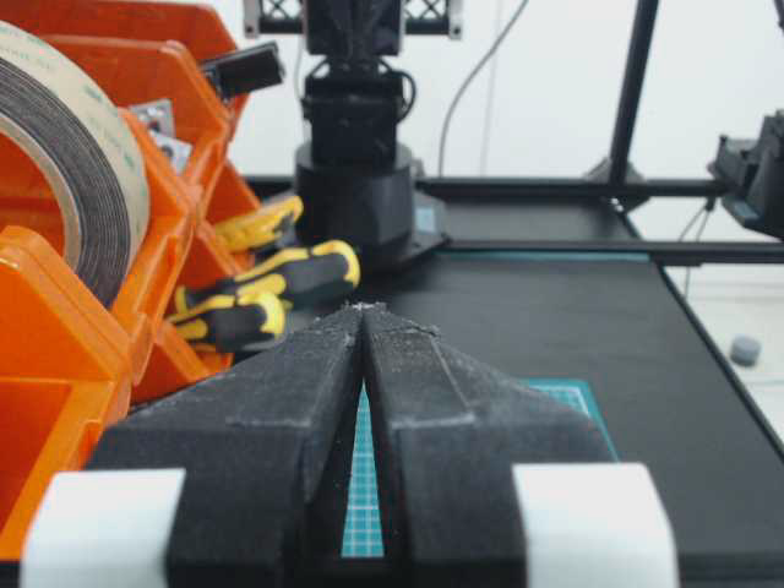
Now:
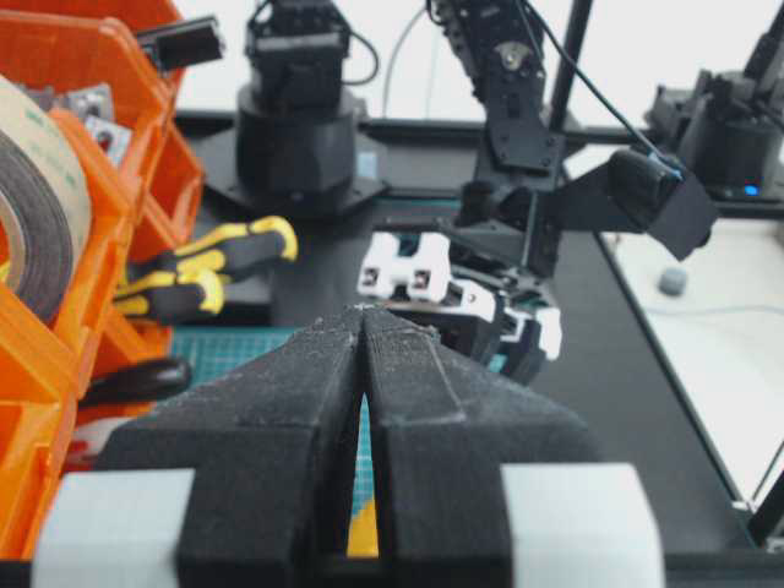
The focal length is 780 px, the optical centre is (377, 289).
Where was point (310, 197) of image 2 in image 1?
[369, 250]
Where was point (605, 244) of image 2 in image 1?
[678, 293]
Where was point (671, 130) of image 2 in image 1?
[739, 179]
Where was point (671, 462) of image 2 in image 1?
[771, 510]
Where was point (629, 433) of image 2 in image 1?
[720, 479]
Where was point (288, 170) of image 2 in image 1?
[346, 220]
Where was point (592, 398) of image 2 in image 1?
[676, 444]
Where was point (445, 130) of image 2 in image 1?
[503, 187]
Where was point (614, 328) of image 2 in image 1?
[694, 374]
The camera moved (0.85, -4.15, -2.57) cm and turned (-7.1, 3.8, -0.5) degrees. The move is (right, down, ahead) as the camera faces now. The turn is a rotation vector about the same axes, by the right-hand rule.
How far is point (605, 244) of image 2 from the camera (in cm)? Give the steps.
Same point in image 1: (678, 293)
Lens distortion: small
Corrected for the turn = (678, 293) rotated by (7.1, -3.8, 0.5) degrees = (622, 199)
Parallax in y = 199 - 244 = -45 px
Pixels from centre = 199 - 289 = -90 px
Depth = (focal length * move down - pixels from centre * move ahead) / parallax = (780 * (-4.15) - (-90) * (-2.57)) / (-45) = (-3237 - 231.3) / (-45) = -3468.3 / (-45) = 77.1 cm
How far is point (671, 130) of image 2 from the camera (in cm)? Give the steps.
Same point in image 1: (739, 179)
Lens distortion: small
Corrected for the turn = (739, 179) rotated by (7.1, -3.8, 0.5) degrees = (687, 86)
Parallax in y = 86 - 130 = -44 px
Pixels from centre = 86 - 289 = -203 px
Depth = (focal length * move down - pixels from centre * move ahead) / parallax = (780 * (-4.15) - (-203) * (-2.57)) / (-44) = (-3237 - 521.71) / (-44) = -3758.71 / (-44) = 85.4 cm
